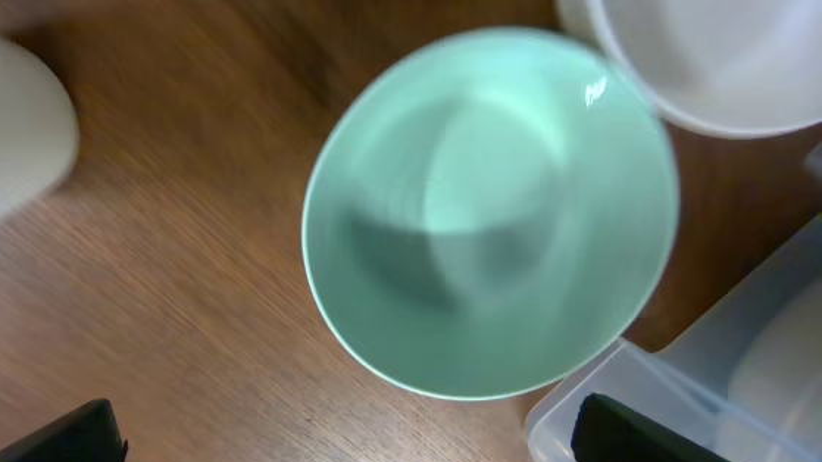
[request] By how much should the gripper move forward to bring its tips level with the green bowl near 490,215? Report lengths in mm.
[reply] 115 mm
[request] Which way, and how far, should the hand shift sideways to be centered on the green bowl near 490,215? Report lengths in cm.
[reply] Right by 5.7 cm
